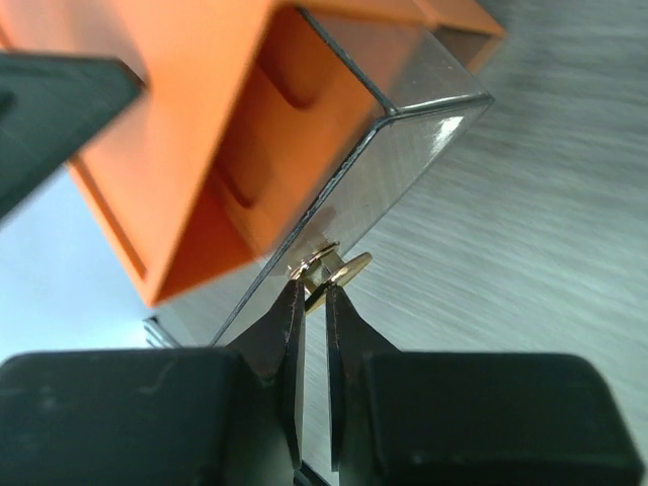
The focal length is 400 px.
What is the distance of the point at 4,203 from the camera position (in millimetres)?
129

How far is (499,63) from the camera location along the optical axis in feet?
0.622

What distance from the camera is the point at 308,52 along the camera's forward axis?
0.168 meters

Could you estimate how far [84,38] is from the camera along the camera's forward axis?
0.519 feet

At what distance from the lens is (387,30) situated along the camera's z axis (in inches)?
4.60

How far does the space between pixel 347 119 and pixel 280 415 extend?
128 millimetres

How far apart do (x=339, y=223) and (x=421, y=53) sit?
0.202ft

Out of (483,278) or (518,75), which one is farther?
(483,278)

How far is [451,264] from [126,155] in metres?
0.185

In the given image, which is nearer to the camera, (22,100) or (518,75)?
(22,100)

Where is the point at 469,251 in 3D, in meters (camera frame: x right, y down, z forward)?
(0.084, 0.005, 0.232)

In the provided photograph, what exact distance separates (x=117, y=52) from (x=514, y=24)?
0.556 ft

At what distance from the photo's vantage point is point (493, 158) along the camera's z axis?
20.6 centimetres

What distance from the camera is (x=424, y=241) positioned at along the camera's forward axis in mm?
250

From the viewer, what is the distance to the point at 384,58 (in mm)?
107

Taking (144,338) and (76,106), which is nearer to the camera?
(76,106)

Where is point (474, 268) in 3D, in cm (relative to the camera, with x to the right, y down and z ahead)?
(8.8, 1.5, 23.3)

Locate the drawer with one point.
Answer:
[405, 172]
